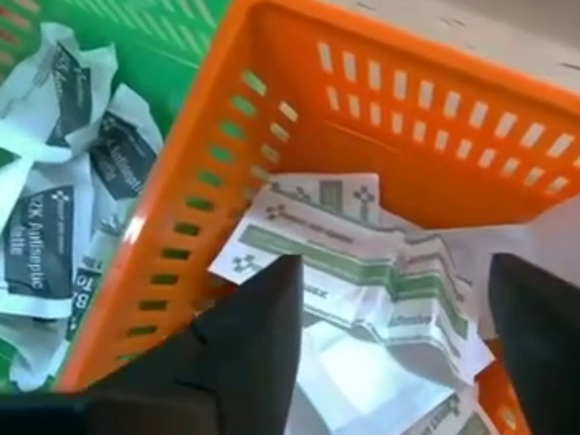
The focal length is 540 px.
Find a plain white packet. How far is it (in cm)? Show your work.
Position in the image: (37, 118)
Opposite edges: (21, 157), (74, 33)
Size in pixels = √((74 - 21)² + (157 - 33)²) = 135 px
True size ≈ 4.7 cm
Depth = focal length · true size / size in pixels = 540 · 4.7 / 135 = 18.8 cm
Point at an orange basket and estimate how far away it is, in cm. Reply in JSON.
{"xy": [328, 93], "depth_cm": 16.2}
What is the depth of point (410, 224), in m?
0.166
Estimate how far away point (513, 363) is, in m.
0.095
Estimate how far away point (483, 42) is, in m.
0.177
